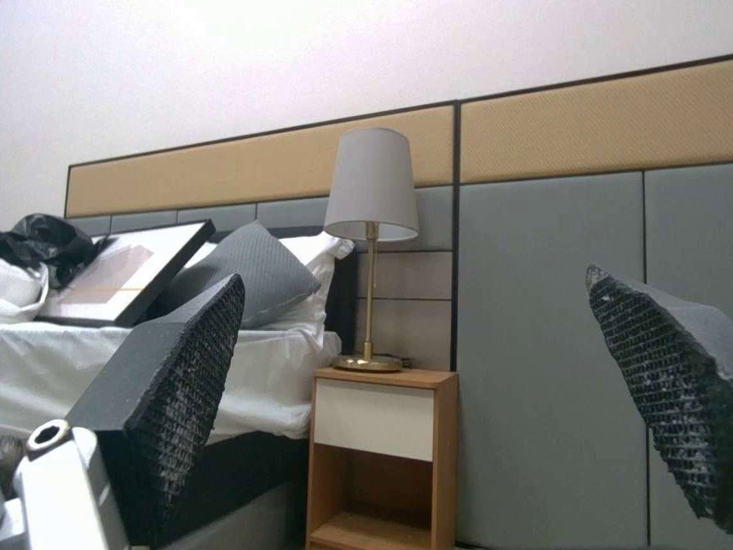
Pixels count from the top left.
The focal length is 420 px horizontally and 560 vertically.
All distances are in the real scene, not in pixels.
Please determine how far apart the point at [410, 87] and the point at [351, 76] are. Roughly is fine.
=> 0.3 m
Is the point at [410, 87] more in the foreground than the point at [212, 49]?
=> yep
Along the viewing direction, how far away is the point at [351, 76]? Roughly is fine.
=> 1.7 m
